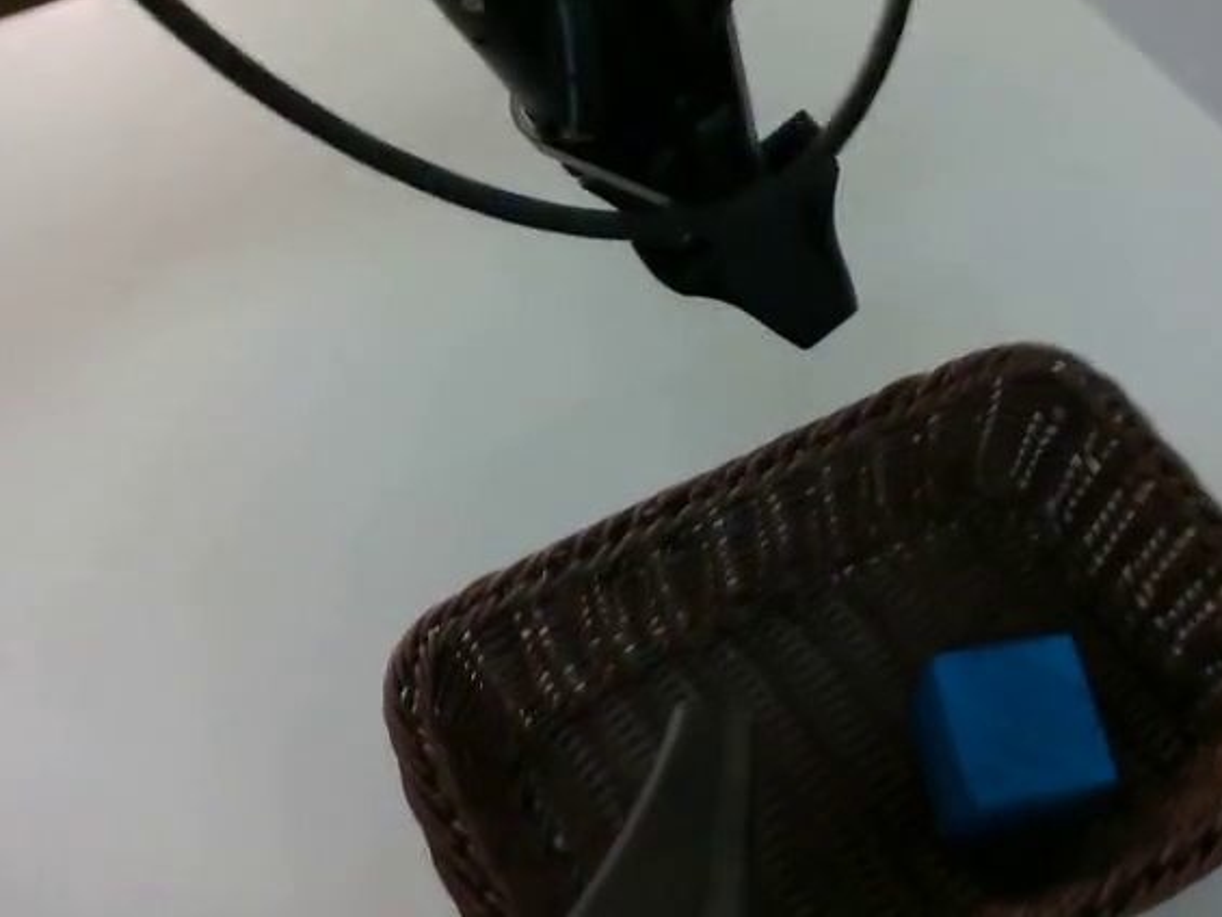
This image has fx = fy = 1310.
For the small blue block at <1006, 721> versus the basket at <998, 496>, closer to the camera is the small blue block.
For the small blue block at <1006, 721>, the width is 6.4 cm.
